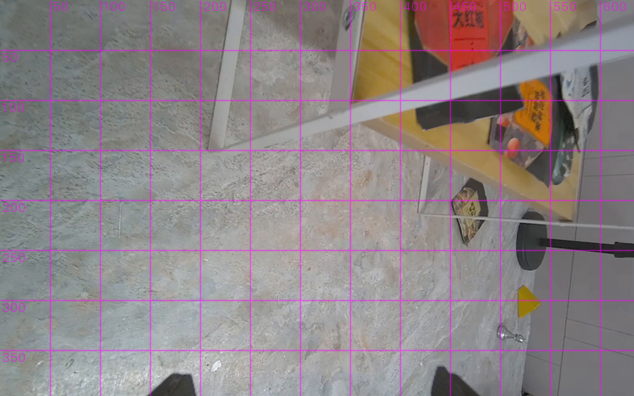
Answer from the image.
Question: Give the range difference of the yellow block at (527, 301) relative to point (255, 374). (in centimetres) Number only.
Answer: 32.2

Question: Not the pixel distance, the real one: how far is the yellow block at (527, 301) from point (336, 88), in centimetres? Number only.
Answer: 66.2

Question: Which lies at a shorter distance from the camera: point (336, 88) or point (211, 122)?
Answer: point (336, 88)

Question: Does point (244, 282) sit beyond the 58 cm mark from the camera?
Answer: No

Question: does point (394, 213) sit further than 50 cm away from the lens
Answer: No

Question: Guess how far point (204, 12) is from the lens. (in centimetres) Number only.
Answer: 24.1

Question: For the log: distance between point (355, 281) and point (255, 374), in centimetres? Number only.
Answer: 13.5

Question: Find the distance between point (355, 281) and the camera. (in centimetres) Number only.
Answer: 34.0

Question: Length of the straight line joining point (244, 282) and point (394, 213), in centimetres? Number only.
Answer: 20.1

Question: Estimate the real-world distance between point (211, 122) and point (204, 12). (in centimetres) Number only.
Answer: 7.8

